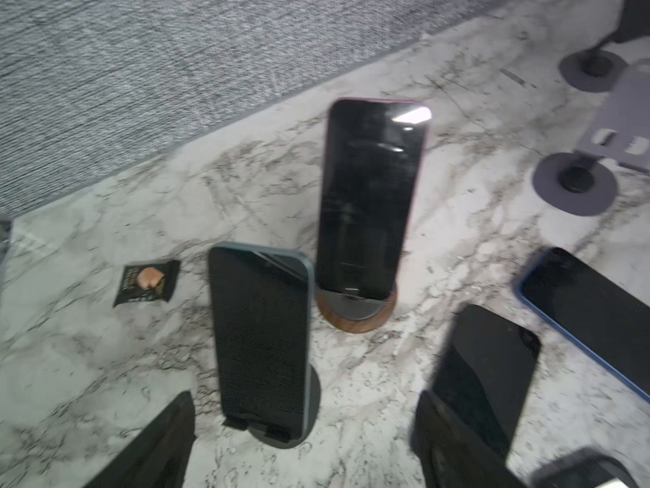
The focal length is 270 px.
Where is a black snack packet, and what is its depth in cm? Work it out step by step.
Position in the image: (146, 280)
Edge pixels: (119, 286), (176, 280)
Size in pixels = √((176 - 119)² + (286 - 280)²) = 57 px
Real size ≈ 6.9 cm
Depth = focal length · real size / size in pixels = 270 · 6.9 / 57 = 32.7 cm
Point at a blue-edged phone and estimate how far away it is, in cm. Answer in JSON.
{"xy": [260, 278], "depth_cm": 16.9}
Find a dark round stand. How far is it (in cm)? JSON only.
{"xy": [574, 184], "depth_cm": 31.2}
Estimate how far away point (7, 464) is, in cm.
29.4
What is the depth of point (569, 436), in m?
0.23
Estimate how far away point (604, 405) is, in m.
0.24
